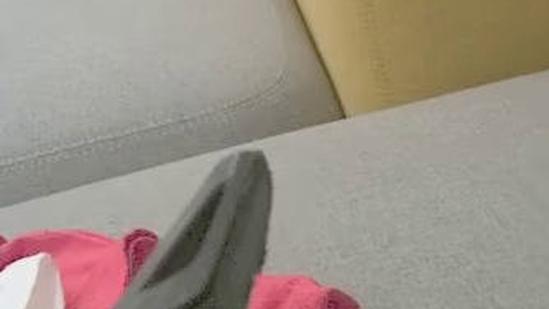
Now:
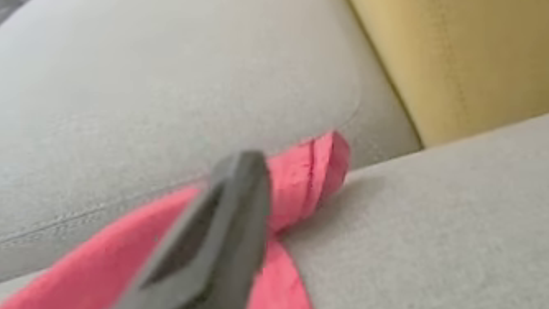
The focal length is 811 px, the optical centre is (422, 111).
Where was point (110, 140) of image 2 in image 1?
[30, 94]
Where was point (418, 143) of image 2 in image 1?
[339, 111]
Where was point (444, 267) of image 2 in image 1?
[351, 228]
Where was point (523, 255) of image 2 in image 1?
[425, 220]
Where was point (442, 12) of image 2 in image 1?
out of view
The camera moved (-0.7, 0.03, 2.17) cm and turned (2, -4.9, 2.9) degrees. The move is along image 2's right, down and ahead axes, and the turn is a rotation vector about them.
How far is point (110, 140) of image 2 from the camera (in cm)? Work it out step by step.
Match in image 1: (30, 94)
Lens distortion: small
Without the rotation = (30, 94) rotated by (-2, 4.9, -2.9) degrees = (113, 140)
Parallax in x = 113 - 110 = 3 px, too small to triangulate
Estimated depth ~ 66.3 cm
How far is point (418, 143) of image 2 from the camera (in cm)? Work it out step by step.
Match in image 1: (339, 111)
Lens distortion: small
Without the rotation = (339, 111) rotated by (-2, 4.9, -2.9) degrees = (409, 142)
Parallax in x = 409 - 418 = -9 px, too small to triangulate
Estimated depth ~ 69.5 cm
